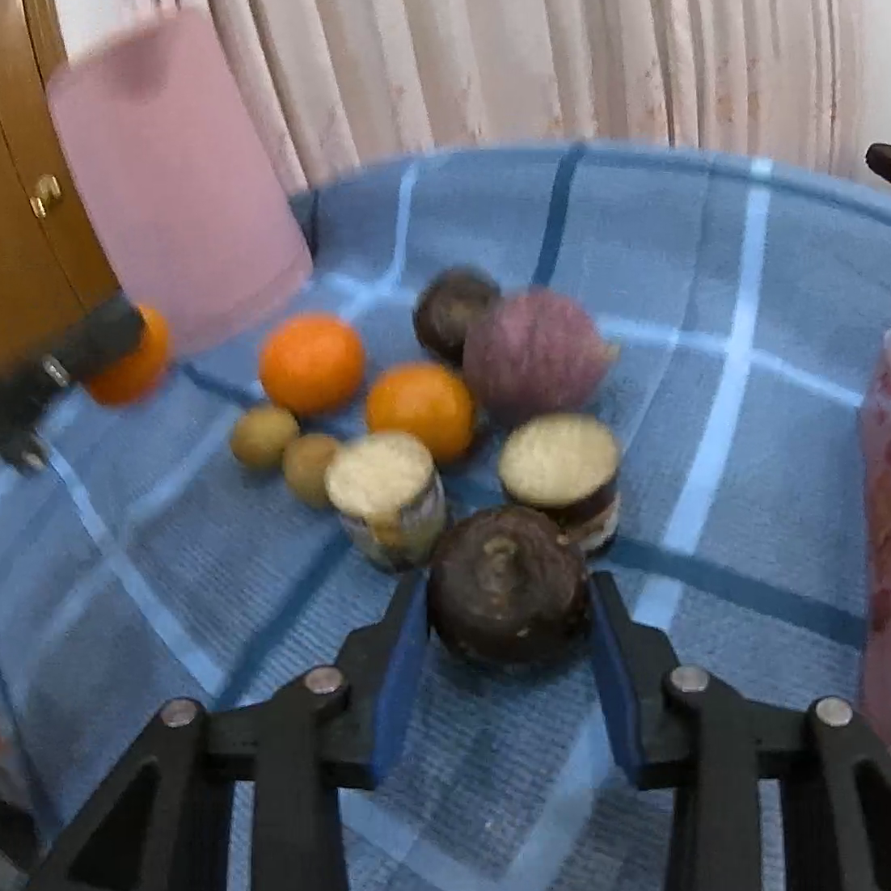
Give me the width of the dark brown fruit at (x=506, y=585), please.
37 mm.
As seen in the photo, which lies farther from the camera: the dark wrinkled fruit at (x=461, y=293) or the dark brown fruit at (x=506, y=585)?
The dark wrinkled fruit.
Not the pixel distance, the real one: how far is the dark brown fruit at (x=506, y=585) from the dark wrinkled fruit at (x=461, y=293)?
138 mm.
